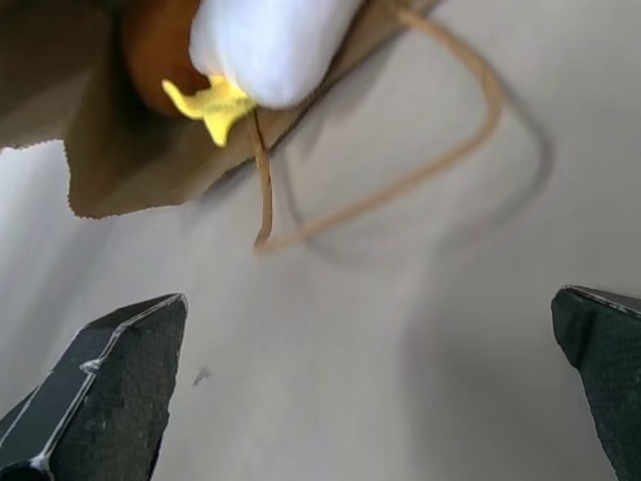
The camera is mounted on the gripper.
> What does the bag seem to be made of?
It seems to be made of brown paper.
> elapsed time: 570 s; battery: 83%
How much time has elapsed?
570 s
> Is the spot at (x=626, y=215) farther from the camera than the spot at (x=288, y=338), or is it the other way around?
the spot at (x=288, y=338)
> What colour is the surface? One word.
White
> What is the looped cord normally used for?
It is normally used for carrying the bag.
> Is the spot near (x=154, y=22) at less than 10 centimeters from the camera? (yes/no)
no
